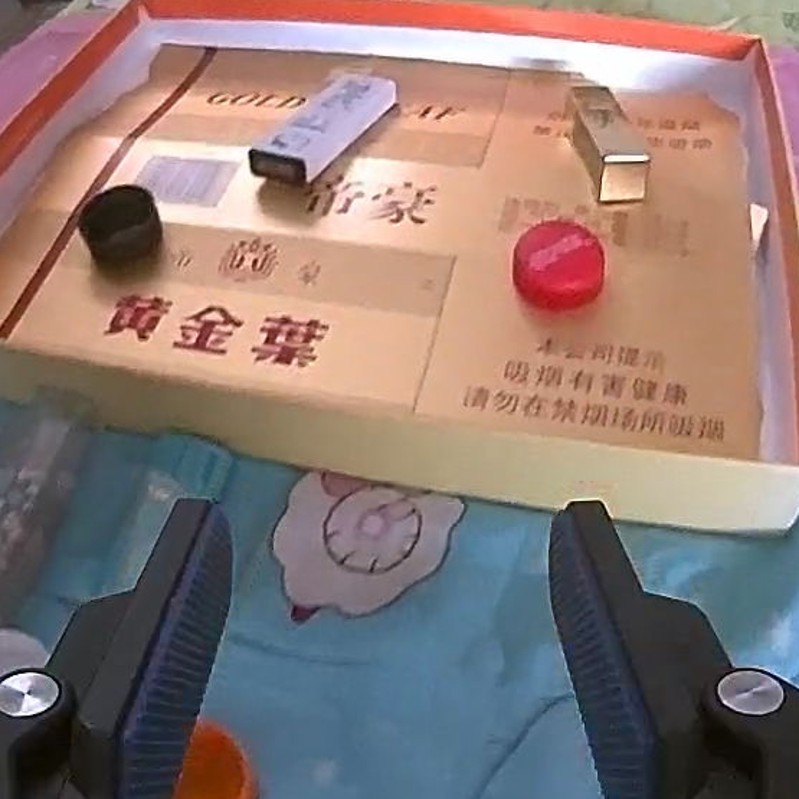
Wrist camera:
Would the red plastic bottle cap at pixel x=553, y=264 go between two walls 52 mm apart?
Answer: Yes.
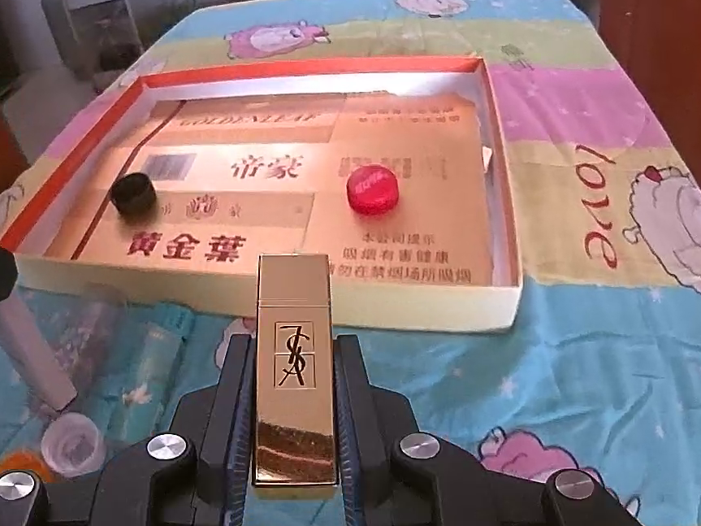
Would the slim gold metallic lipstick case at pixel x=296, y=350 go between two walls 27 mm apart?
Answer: Yes.
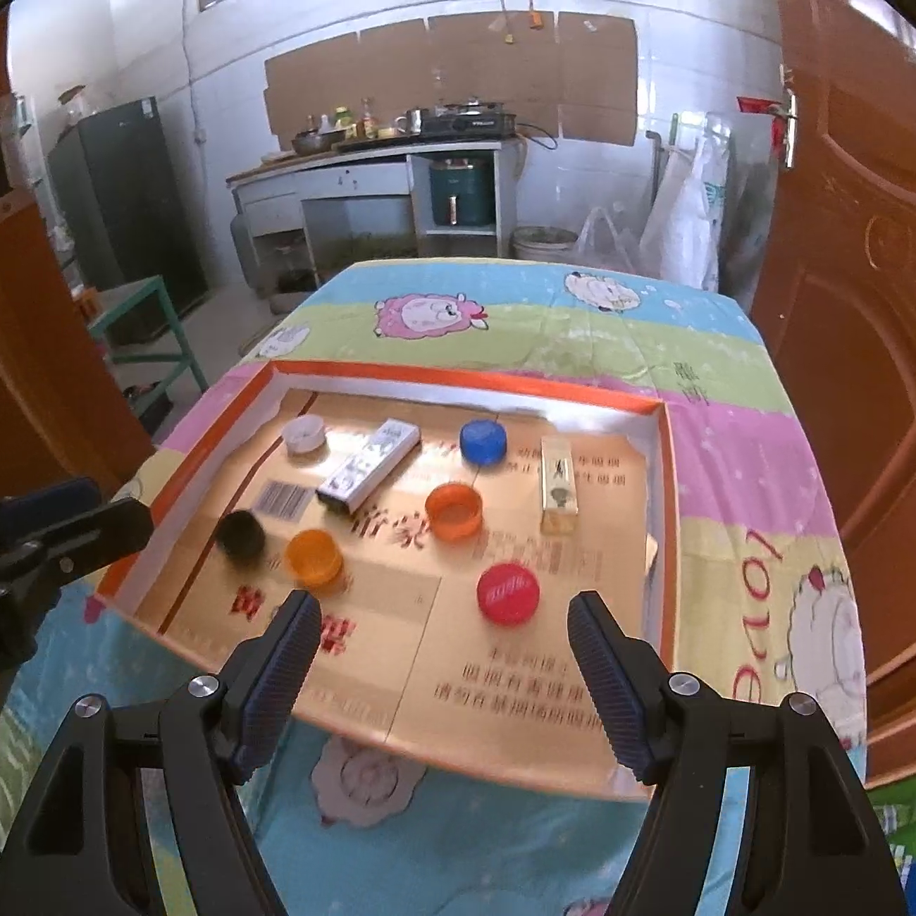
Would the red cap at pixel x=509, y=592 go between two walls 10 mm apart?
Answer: No.
